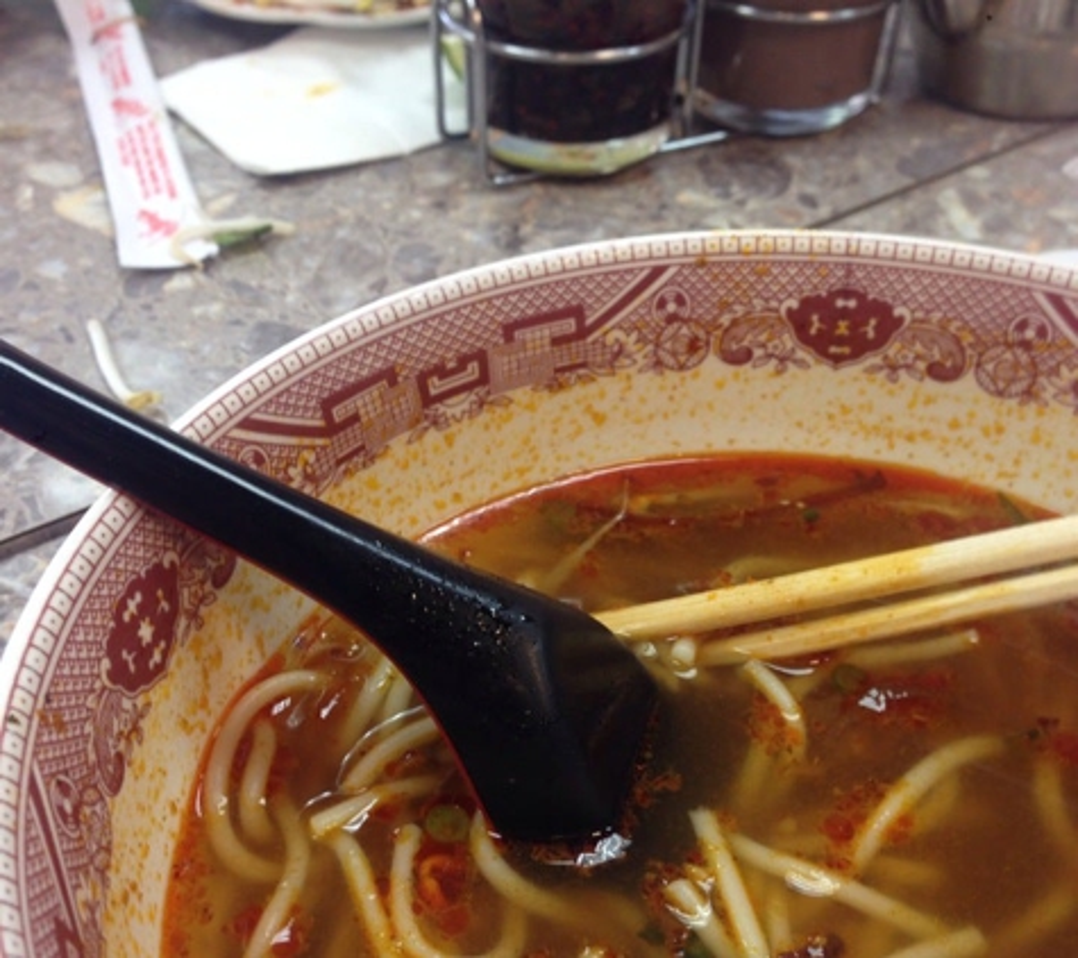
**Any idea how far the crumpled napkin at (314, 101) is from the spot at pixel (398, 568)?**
36.1 centimeters

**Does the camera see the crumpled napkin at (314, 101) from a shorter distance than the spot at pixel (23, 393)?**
no

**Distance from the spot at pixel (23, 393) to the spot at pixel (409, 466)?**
12.2 centimeters

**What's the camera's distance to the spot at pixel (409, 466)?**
45.2 centimeters

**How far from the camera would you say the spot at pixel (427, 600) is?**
37.6 centimeters

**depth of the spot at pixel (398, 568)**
37.5 centimeters

